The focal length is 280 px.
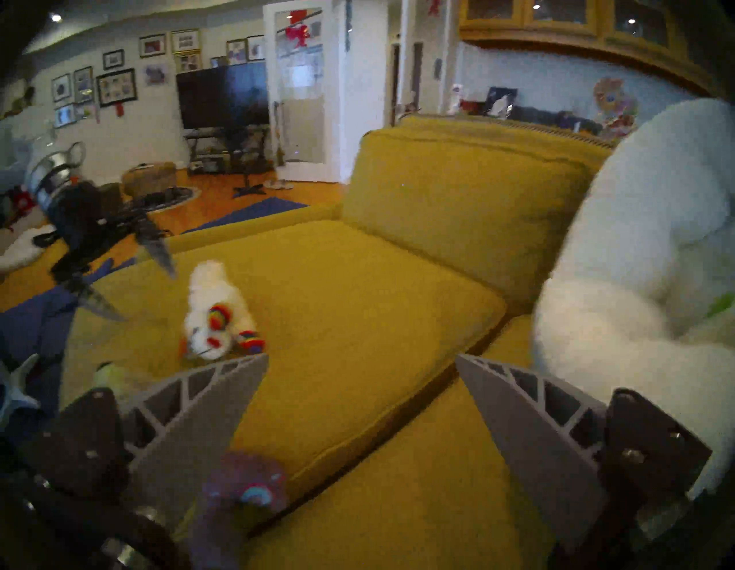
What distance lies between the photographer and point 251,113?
3553mm

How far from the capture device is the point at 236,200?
2.968 m

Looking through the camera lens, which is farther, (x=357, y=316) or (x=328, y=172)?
(x=328, y=172)

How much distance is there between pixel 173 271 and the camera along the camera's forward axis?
0.354 meters

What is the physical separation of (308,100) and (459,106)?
2220 millimetres

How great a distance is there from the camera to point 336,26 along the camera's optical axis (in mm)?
2573

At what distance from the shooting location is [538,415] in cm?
6.4

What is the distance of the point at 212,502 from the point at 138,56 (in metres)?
5.472

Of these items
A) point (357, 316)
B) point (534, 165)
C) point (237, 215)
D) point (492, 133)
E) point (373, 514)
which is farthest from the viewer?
point (237, 215)

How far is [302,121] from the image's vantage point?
3305 mm

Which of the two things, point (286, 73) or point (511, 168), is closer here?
point (511, 168)

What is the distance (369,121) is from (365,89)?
1.192 feet

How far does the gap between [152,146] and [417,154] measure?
490.0 centimetres

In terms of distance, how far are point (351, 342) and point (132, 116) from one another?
5.185 metres

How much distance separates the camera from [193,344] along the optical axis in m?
0.300

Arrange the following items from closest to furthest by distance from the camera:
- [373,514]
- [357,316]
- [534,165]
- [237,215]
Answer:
1. [373,514]
2. [357,316]
3. [534,165]
4. [237,215]

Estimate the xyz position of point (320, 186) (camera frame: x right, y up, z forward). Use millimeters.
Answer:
(-508, 1169, 3363)

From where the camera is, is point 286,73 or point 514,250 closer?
point 514,250

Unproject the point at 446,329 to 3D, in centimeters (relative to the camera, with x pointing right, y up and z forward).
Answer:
(12.0, -6.8, 39.6)

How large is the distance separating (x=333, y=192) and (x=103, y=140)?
3.584m

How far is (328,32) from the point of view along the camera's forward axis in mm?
2597

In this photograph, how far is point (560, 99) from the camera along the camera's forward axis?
1.411 m

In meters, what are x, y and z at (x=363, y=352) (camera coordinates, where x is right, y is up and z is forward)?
(0.001, -0.090, 0.355)
